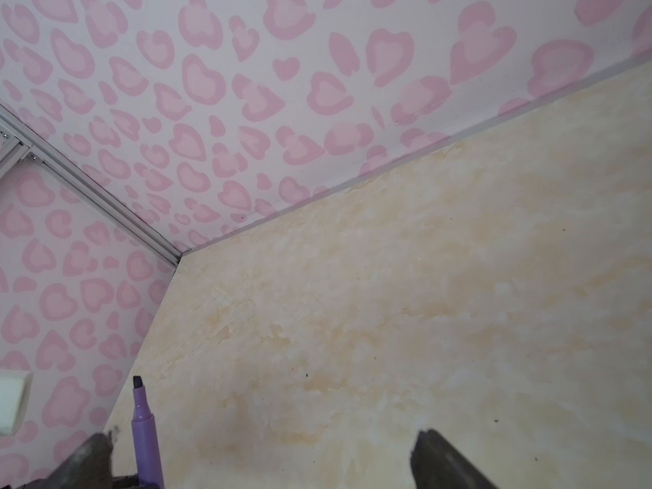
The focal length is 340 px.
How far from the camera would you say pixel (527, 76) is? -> About 460 mm.
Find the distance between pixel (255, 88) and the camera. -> About 503 mm.
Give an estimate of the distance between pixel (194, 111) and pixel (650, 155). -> About 536 mm.
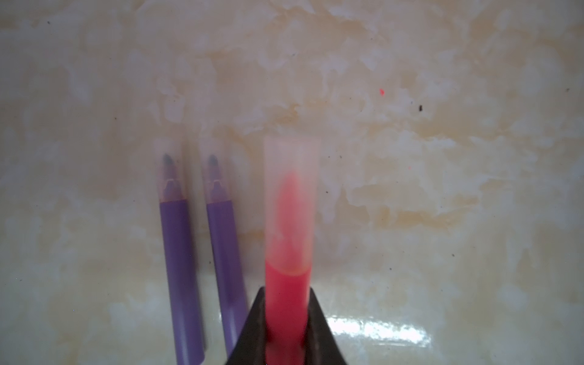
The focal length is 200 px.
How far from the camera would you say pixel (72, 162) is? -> About 135 mm.
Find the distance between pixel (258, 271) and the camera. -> About 128 mm.
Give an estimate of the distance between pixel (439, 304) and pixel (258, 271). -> About 111 mm.
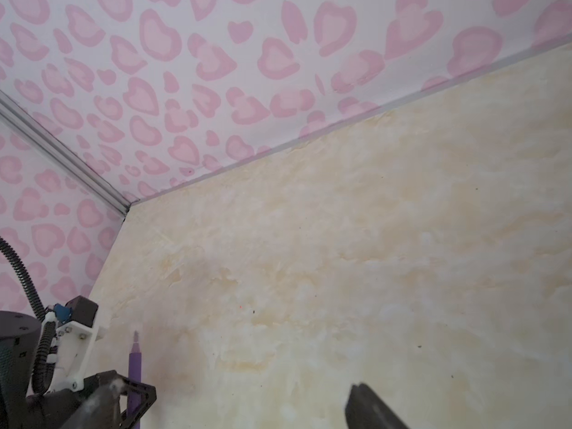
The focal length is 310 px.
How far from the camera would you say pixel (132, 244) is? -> About 636 mm.
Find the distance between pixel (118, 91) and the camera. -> About 546 mm.
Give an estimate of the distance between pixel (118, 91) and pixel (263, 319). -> About 480 mm.
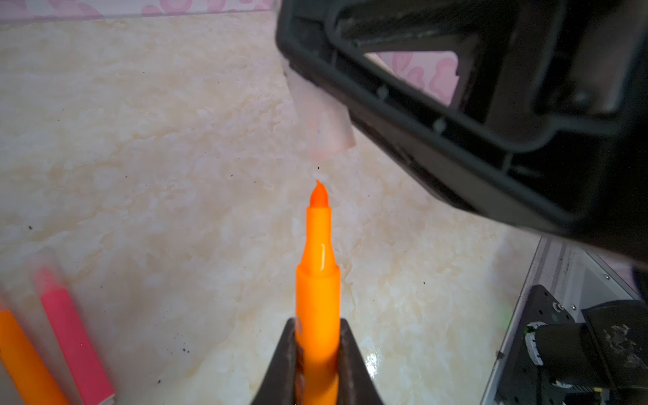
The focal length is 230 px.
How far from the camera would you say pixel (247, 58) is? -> About 411 mm.
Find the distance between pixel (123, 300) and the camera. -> About 205 mm.
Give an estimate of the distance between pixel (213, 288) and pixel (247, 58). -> About 371 mm.
